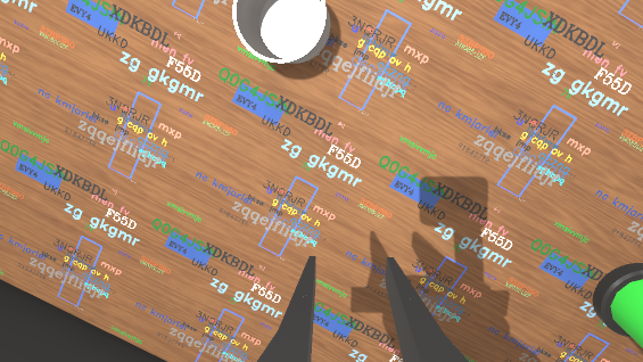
> Before grasping the mug seen at (282, 8), what lateral and vertical alignment move is needed?
[A] 6.1 cm left, 14.4 cm up
[B] 6.1 cm right, 14.4 cm down
[C] 6.1 cm right, 14.4 cm up
[D] 6.1 cm left, 14.4 cm down
[A] 6.1 cm left, 14.4 cm up
> Before grasping point (198, 284), what lateral and vertical alignment move is needed?
[A] 17.9 cm left, 19.0 cm down
[B] 17.9 cm left, 19.0 cm up
[C] 17.9 cm right, 19.0 cm down
[D] 17.9 cm right, 19.0 cm up
[A] 17.9 cm left, 19.0 cm down
> Before grasping point (206, 3), what lateral and vertical alignment move is needed?
[A] 14.4 cm left, 14.9 cm down
[B] 14.4 cm right, 14.9 cm up
[C] 14.4 cm right, 14.9 cm down
[D] 14.4 cm left, 14.9 cm up
[D] 14.4 cm left, 14.9 cm up
> left/right distance from the fingertips to point (562, 217)
[A] 26.2 cm right
[B] 26.2 cm left
[A] 26.2 cm right
> Is the gripper going to be short of the mug seen at (282, 8) even after moving 20 cm in the direction it points?
[A] Yes
[B] No
[A] Yes
